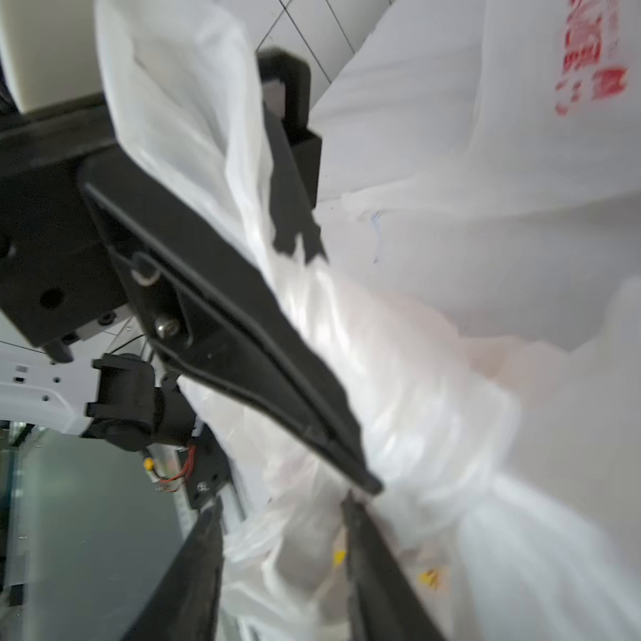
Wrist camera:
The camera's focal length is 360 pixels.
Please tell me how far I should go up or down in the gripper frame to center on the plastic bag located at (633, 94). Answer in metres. Up: 0.109 metres
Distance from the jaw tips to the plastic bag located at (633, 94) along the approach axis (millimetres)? Around 252 millimetres
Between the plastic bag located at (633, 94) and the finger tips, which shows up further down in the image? The finger tips
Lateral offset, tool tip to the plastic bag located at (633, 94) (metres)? Right: 0.263 metres
